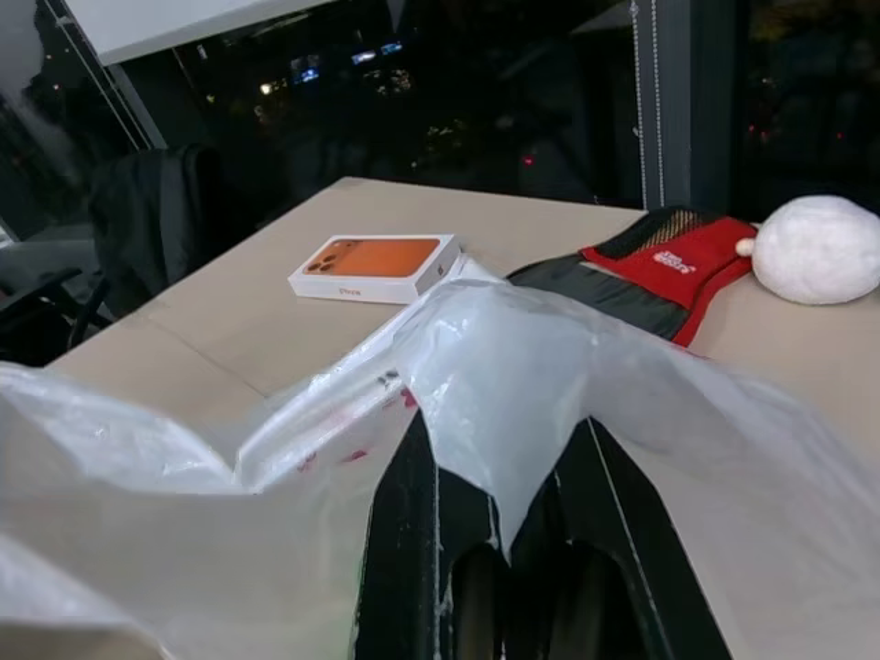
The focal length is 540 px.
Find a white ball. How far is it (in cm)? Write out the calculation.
Pixel: (817, 249)
Edge pixels: (808, 197), (808, 304)
Size in pixels = 304 - 197 = 107 px
Real size ≈ 7.4 cm
Depth = focal length · real size / size in pixels = 540 · 7.4 / 107 = 37.3 cm
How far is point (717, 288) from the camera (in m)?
0.402
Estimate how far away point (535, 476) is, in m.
0.067
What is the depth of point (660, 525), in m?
0.063
